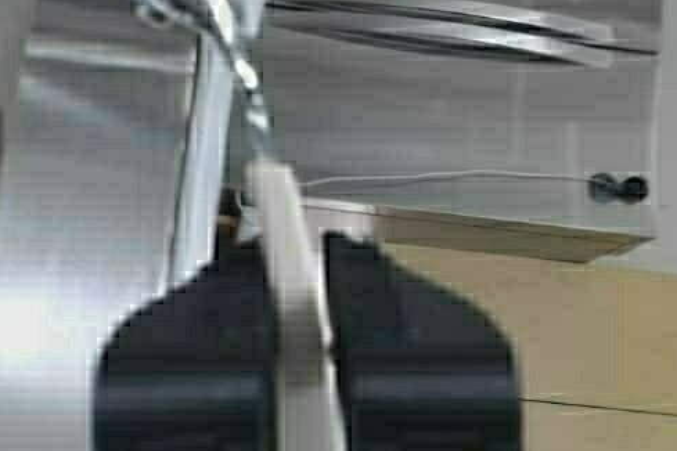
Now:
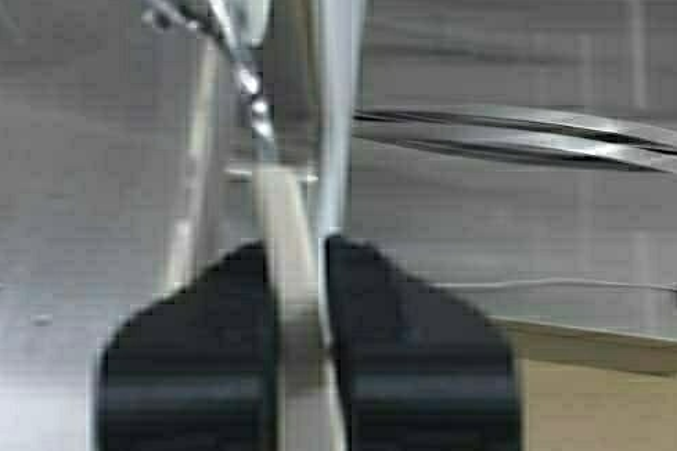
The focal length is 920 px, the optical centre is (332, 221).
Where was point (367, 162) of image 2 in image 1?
[289, 52]
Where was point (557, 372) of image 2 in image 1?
[476, 262]
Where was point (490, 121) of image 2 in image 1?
[414, 10]
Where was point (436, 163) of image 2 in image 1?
[359, 53]
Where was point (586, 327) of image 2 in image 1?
[503, 218]
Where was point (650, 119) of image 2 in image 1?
[573, 10]
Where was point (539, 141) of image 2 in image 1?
[462, 32]
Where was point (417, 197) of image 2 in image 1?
[339, 87]
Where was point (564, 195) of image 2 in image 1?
[486, 87]
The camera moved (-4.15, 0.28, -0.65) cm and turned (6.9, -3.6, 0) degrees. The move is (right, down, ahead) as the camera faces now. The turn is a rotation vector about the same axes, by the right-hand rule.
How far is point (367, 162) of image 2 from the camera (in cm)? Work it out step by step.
Same point in image 1: (289, 52)
Lens distortion: small
With the camera's turn undone = (289, 52) rotated by (-6.9, 3.6, 0) degrees = (347, 165)
Shift in x = 347 − 367 = -20 px
Pixels from centre = 347 − 332 = 15 px
Depth = (focal length × move right − pixels from centre × move ahead) ÷ shift = (920 × (-4.15) − 15 × (-0.65)) ÷ (-20) = (-3818 − (-9.75)) ÷ (-20) = -3808.25 ÷ (-20) = 190.4 cm
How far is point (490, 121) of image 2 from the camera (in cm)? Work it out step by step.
Same point in image 1: (414, 10)
Lens distortion: small
With the camera's turn undone = (414, 10) rotated by (-6.9, 3.6, 0) degrees = (470, 123)
Shift in x = 470 − 490 = -20 px
Pixels from centre = 470 − 332 = 138 px
Depth = (focal length × move right − pixels from centre × move ahead) ÷ shift = (920 × (-4.15) − 138 × (-0.65)) ÷ (-20) = (-3818 − (-89.7)) ÷ (-20) = -3728.3 ÷ (-20) = 186.4 cm
